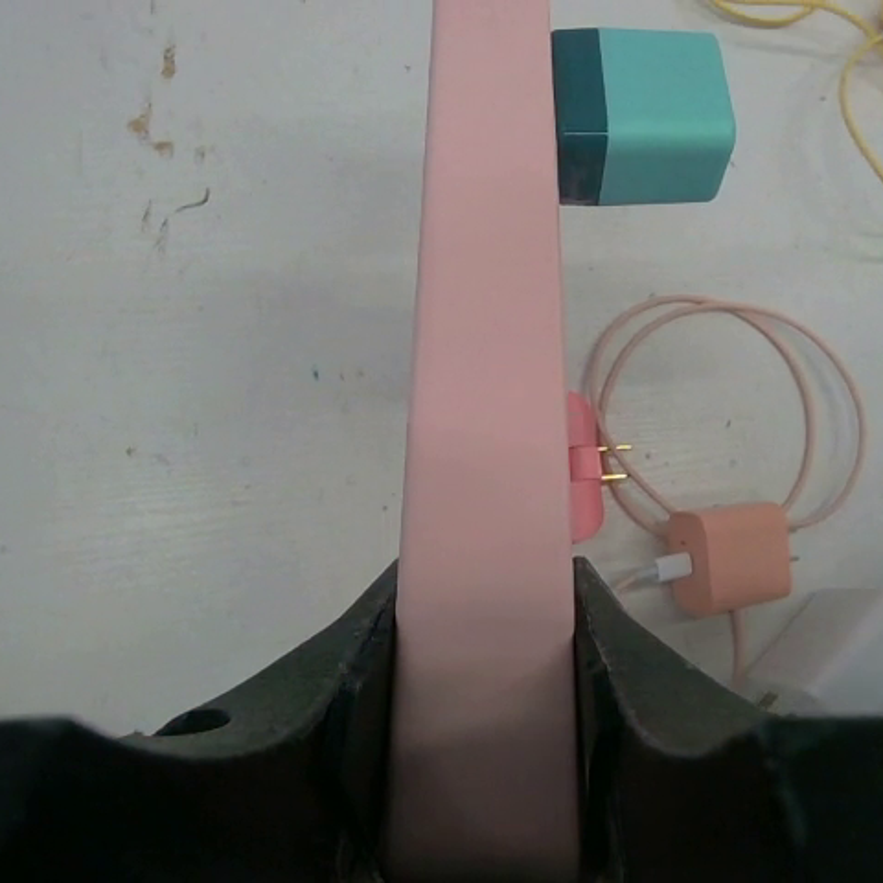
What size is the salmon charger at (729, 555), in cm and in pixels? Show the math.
Actual size ≈ 4.1 cm
Edge pixels: (724, 507), (736, 609)
Apparent size = √((736 - 724)² + (609 - 507)²) = 103 px
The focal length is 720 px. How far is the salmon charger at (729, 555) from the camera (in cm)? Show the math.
Depth = focal length · actual size / apparent size = 720 · 4.1 / 103 = 28.7 cm
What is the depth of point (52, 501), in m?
0.271
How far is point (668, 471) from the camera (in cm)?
32.6
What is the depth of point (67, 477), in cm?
27.3
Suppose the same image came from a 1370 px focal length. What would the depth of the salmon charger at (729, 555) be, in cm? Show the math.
Depth = focal length · actual size / apparent size = 1370 · 4.1 / 103 = 54.5 cm
